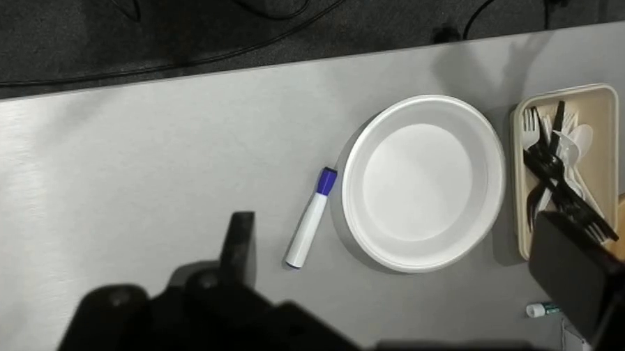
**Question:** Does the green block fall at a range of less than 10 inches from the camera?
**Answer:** The camera can't see the green block from here.

**Question:** In this picture, how far from the camera is the white plate?
**Answer:** I'd say 26.4 inches.

